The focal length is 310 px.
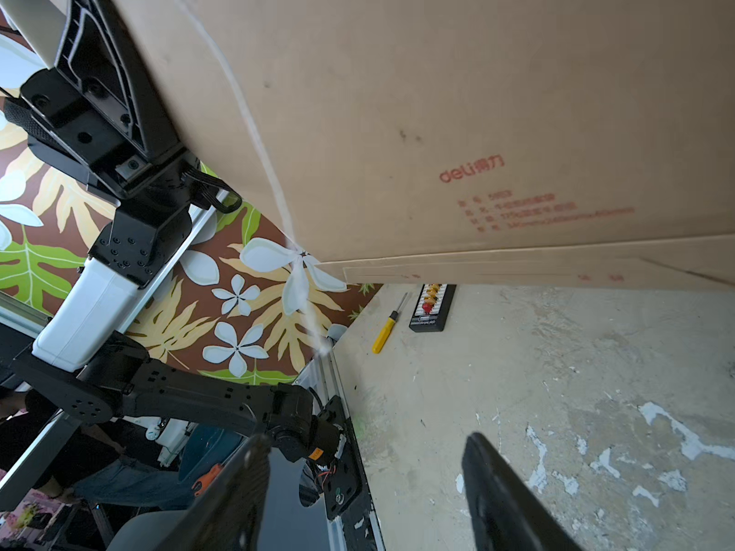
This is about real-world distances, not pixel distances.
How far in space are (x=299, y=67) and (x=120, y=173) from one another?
0.157 meters

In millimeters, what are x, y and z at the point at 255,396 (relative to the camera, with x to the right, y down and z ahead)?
(-173, 174, 473)

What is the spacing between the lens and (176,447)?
1.213m

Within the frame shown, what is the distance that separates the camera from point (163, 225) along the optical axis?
280 millimetres

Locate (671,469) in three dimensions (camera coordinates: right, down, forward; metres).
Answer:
(0.238, 0.142, 0.245)

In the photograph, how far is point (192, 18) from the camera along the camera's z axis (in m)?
0.120

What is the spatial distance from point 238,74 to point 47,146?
24.3cm

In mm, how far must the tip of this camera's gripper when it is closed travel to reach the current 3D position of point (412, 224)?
99

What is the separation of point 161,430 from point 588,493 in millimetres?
1438

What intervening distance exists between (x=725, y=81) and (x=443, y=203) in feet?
0.262

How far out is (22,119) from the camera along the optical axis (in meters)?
0.221

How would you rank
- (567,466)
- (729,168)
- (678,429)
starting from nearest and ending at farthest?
(729,168) → (678,429) → (567,466)

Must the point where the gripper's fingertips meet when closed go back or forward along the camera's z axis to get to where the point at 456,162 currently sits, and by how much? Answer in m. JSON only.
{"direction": "forward", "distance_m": 0.018}

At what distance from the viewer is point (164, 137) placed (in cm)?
18.4

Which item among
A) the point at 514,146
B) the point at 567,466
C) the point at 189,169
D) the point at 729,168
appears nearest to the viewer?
the point at 729,168

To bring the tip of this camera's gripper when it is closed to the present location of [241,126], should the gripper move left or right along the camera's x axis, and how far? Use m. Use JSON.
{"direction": "left", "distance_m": 0.064}

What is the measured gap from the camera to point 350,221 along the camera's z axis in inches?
7.19

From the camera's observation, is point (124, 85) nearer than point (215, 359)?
Yes

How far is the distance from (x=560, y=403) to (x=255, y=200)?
35.0 centimetres

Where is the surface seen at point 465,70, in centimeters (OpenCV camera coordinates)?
(2.8, -5.5, 8.9)

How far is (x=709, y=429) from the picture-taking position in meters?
0.242

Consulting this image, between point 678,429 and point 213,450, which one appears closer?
point 678,429

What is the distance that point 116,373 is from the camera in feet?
1.345

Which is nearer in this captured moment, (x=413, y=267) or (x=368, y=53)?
(x=368, y=53)

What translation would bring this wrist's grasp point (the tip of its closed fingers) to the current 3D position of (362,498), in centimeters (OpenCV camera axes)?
(-0.6, 25.3, 35.5)

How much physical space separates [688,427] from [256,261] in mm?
701

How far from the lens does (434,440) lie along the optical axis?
41.4 centimetres
